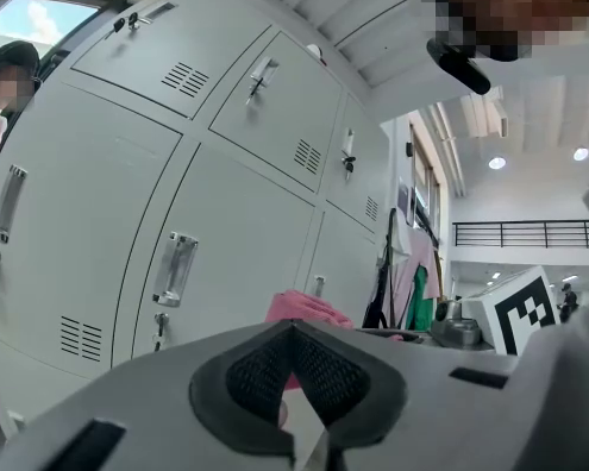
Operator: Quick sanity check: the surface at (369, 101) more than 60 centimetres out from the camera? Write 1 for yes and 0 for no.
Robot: 1
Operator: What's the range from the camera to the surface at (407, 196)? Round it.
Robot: 193 centimetres
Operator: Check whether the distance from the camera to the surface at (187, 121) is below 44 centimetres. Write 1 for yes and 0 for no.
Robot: 1
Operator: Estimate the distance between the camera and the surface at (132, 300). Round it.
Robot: 19 centimetres
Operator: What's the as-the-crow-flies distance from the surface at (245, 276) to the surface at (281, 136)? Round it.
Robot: 29 centimetres
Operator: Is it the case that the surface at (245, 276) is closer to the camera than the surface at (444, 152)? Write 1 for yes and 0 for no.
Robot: 1
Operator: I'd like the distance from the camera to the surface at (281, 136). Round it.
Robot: 34 centimetres
